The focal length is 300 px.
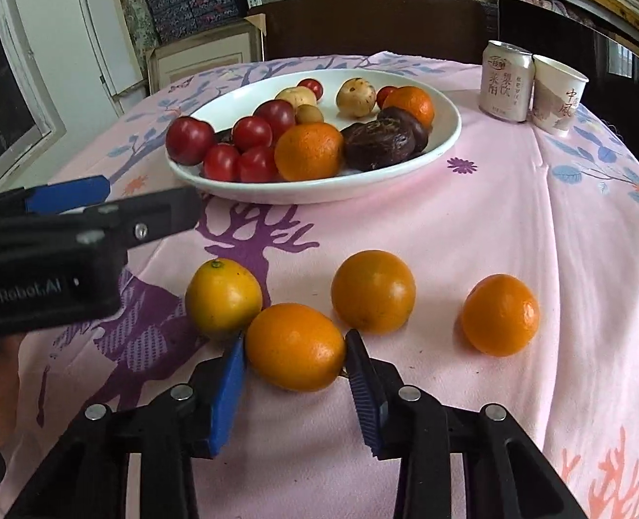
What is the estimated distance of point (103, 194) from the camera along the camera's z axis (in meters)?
0.16

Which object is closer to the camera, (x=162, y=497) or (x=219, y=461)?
(x=162, y=497)

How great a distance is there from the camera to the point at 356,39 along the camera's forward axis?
0.85 meters

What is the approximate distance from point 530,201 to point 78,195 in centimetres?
31.2

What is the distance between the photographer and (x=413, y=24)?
0.75 meters

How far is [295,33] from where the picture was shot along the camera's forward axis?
2.924ft

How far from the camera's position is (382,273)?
0.390 feet

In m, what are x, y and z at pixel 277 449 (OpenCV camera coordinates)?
(-0.016, 0.079, 0.104)

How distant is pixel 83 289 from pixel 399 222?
6.52 inches

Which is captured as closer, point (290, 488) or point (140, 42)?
point (290, 488)

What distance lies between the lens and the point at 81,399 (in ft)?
0.39

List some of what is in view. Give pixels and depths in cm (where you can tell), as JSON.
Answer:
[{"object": "white plate", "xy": [440, 141]}, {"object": "drink can", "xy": [505, 80], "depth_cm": 23.3}, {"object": "paper cup", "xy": [556, 95]}]

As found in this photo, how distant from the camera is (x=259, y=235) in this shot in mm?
183

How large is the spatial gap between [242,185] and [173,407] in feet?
0.40

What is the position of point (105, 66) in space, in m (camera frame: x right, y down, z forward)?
(-0.961, -0.903, 0.879)

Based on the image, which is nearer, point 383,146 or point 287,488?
point 287,488

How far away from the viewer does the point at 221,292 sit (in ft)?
0.40

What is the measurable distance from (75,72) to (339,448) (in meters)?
1.53
